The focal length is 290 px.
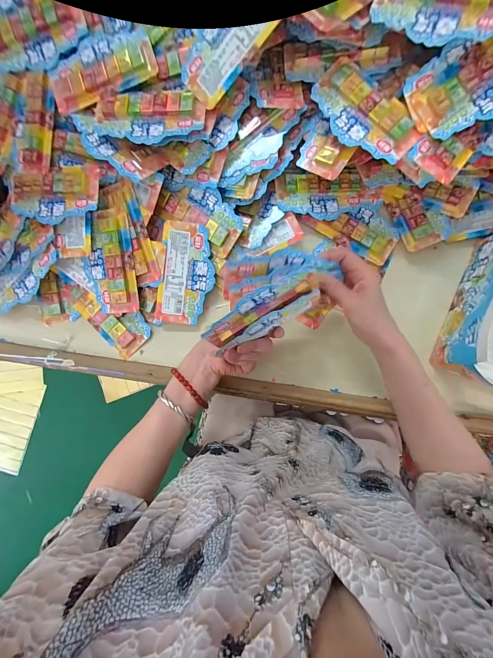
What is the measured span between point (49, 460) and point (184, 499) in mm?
1100

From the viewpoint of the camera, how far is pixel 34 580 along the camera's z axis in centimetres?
19.3

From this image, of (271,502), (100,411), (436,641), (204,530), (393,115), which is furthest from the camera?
(100,411)

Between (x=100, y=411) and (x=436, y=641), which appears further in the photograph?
(x=100, y=411)

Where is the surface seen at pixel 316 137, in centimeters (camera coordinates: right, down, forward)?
(9.7, -26.3, 39.3)

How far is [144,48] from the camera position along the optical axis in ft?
1.21

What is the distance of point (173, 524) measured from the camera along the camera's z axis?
0.801 feet

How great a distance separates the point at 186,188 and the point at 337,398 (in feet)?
1.25

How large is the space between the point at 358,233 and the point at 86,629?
19.44 inches

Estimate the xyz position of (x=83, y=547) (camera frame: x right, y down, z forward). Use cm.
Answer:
(-13.5, 18.1, 23.8)

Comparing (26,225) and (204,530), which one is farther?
(26,225)

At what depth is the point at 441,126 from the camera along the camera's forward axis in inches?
13.52

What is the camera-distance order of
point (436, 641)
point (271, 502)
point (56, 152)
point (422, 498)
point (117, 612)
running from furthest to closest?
point (56, 152) > point (422, 498) > point (271, 502) > point (117, 612) > point (436, 641)

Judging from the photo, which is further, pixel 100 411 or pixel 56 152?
pixel 100 411

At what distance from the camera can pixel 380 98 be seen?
1.149 ft

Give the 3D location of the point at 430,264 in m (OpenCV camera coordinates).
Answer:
(0.297, -0.104, 0.464)

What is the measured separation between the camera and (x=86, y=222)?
0.40 m

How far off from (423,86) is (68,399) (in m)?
1.22

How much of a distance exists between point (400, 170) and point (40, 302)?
1.850 feet

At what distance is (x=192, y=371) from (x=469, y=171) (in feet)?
1.57

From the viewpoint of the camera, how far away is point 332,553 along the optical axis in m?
0.17

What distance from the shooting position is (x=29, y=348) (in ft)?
1.42

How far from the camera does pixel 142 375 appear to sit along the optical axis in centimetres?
43.1
